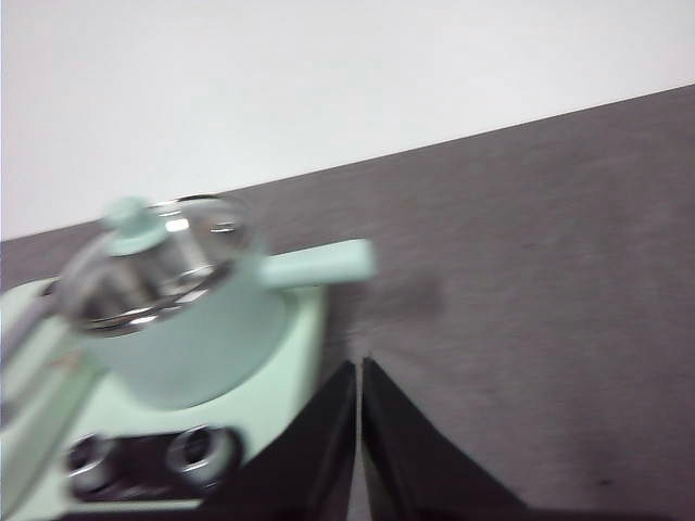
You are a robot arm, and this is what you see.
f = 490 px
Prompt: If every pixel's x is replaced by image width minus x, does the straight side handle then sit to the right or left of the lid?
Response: Left.

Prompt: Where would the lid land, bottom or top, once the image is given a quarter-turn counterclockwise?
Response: Bottom.

